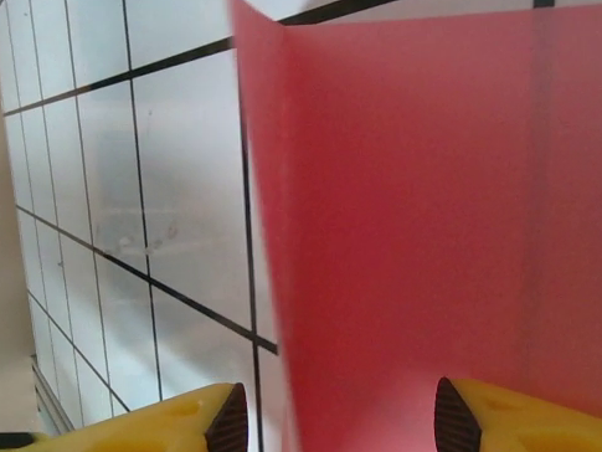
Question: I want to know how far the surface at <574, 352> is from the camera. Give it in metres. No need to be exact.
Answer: I'd estimate 0.08 metres.

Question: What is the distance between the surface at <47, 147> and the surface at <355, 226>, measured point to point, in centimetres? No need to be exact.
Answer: Somewhere around 36 centimetres.

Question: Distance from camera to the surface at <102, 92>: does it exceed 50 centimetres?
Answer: No

